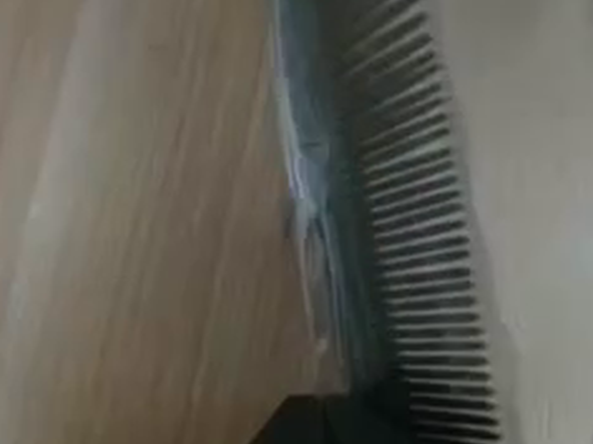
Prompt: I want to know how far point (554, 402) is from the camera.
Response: It's about 10.5 cm away.

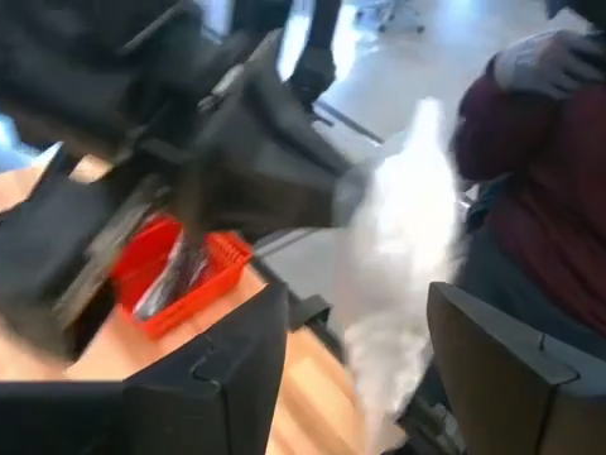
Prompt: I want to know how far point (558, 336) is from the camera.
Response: It's about 66.3 cm away.

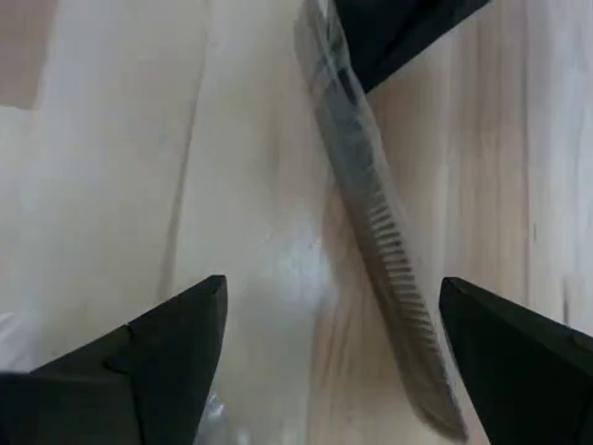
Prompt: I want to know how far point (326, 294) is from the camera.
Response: It's about 12.3 cm away.

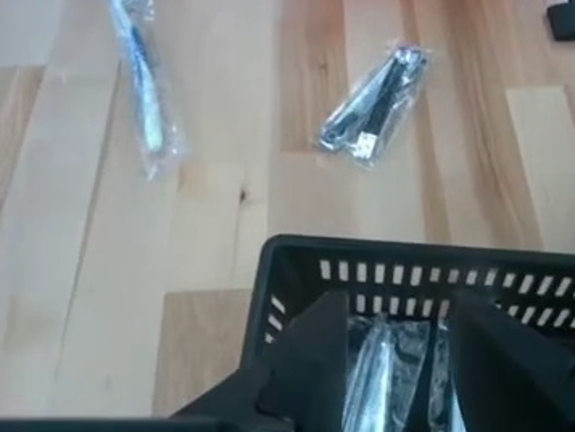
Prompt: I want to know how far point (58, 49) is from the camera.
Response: It's about 33.7 cm away.

